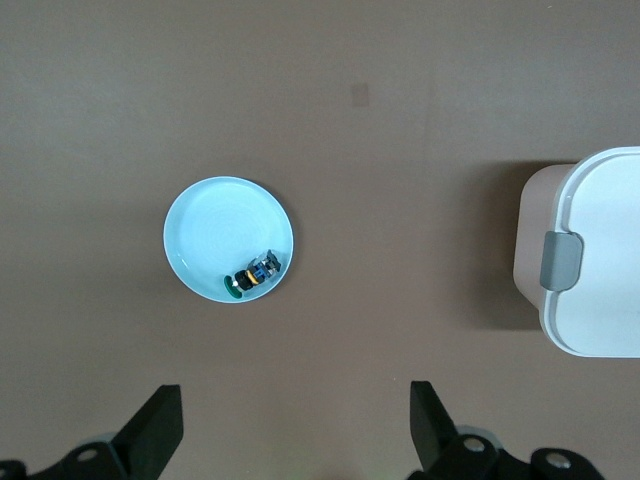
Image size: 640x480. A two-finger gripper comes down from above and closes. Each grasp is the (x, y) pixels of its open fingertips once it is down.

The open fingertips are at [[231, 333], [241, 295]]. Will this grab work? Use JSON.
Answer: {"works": false, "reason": "finger_hits_object"}

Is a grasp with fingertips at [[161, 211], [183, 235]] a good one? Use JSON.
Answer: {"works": false, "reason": "slips"}

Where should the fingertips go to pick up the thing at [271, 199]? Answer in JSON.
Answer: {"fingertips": [[246, 257], [277, 290]]}

